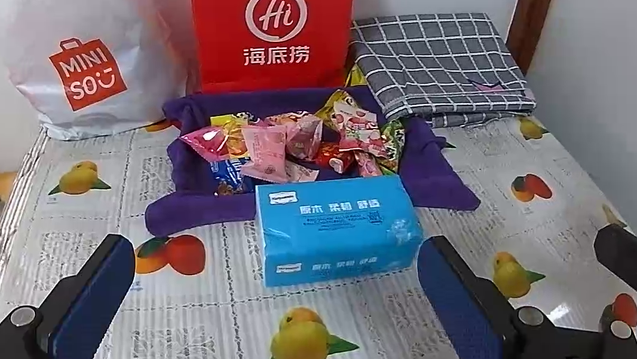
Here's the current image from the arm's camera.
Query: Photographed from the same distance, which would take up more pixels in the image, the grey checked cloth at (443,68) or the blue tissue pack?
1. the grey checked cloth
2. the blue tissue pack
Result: 1.
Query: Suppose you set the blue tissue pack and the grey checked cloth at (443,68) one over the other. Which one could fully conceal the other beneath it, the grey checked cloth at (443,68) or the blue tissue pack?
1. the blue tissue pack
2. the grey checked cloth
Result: 2.
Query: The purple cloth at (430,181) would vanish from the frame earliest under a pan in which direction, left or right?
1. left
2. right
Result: 1.
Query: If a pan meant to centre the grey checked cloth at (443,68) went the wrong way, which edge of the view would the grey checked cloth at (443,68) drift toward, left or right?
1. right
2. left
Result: 1.
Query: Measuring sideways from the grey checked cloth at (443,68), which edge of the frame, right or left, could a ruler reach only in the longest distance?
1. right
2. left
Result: 2.
